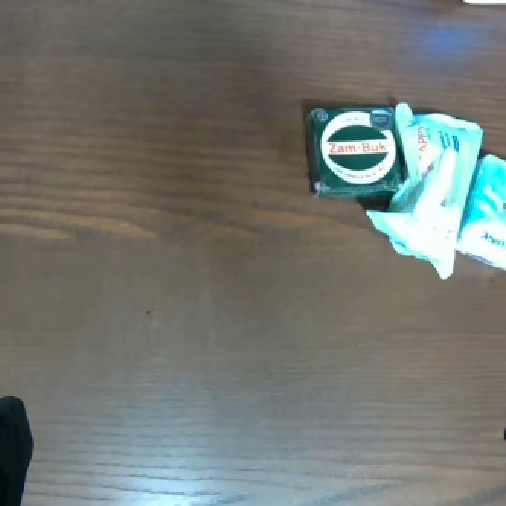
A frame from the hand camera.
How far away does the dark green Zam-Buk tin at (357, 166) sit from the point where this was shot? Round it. 36 cm
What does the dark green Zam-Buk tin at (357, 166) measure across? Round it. 6 cm
